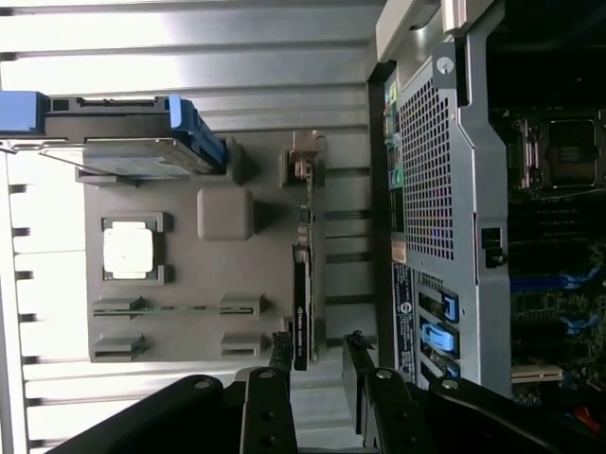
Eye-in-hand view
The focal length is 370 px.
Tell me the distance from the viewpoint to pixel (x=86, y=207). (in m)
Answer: around 0.337 m
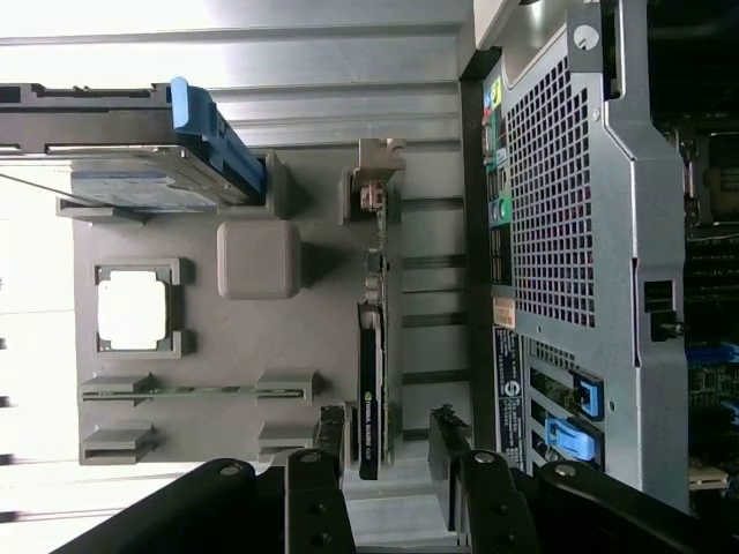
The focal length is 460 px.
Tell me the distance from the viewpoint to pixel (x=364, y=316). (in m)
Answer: around 0.238 m
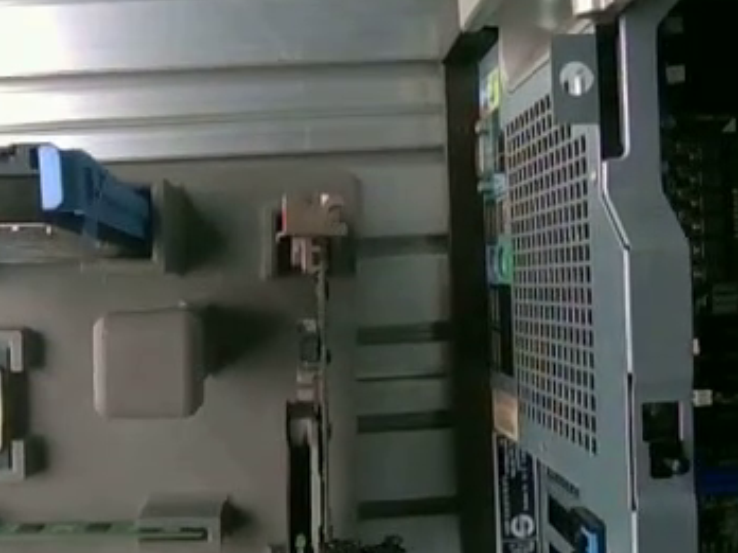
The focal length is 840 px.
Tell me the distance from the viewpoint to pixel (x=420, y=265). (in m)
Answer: around 0.382 m
